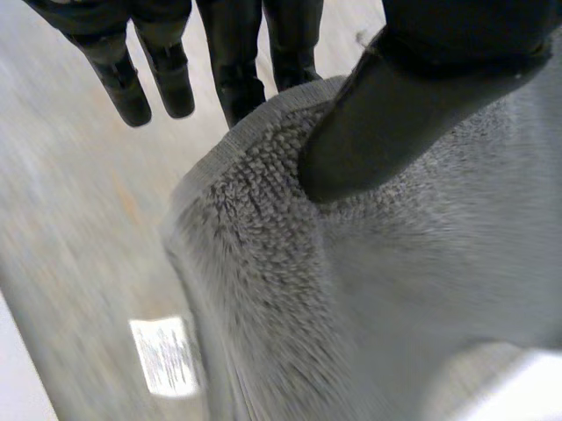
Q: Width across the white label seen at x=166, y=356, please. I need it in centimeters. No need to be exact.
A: 8
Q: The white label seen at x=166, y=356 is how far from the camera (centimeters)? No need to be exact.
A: 53
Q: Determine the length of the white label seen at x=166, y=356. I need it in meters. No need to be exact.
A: 0.12
